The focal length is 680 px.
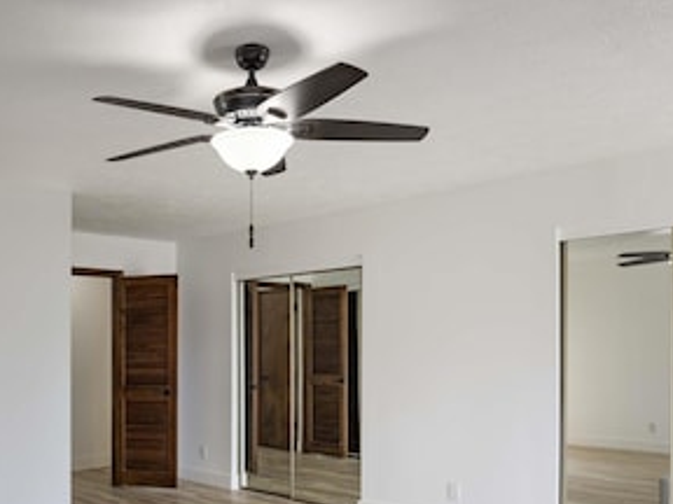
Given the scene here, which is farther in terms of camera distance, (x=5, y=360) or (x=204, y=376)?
(x=204, y=376)

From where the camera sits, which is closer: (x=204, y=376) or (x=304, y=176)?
(x=304, y=176)

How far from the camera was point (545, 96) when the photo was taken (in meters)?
3.47

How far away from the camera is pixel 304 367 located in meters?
6.08

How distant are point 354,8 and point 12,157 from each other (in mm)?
2320

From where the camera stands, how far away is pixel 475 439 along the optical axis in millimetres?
4963

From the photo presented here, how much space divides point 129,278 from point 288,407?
6.48ft

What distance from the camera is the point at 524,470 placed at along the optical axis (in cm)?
472

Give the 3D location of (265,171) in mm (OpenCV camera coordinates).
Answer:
(-288, -302, 2672)

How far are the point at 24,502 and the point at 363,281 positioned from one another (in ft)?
10.2

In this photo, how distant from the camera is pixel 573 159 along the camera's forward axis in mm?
4660

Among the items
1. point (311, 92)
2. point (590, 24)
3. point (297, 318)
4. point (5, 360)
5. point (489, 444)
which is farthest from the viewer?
point (297, 318)

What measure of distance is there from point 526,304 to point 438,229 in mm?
844

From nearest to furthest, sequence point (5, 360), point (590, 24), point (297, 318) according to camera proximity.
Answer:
point (590, 24) < point (5, 360) < point (297, 318)

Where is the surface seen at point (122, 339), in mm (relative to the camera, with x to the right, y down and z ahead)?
(-2098, 852, 6380)

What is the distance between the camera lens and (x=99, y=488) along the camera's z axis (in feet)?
19.3

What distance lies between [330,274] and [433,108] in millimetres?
2713

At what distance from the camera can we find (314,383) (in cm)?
604

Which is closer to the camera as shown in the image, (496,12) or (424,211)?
(496,12)

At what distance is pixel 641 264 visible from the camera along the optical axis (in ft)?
15.2

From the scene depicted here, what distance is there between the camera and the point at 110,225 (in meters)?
5.88

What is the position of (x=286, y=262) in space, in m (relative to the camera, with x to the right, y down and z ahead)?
(-0.48, 0.11, 6.16)

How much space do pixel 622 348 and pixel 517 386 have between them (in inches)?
25.1
